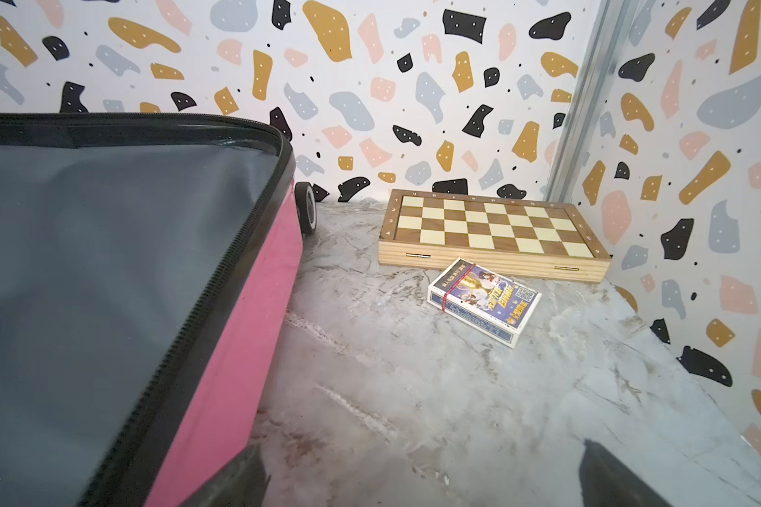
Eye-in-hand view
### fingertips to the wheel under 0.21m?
no

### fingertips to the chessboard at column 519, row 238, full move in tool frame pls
0.102m to the right, 0.030m down and 0.266m forward

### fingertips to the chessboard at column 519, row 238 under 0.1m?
no

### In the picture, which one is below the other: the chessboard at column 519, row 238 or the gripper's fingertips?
the gripper's fingertips

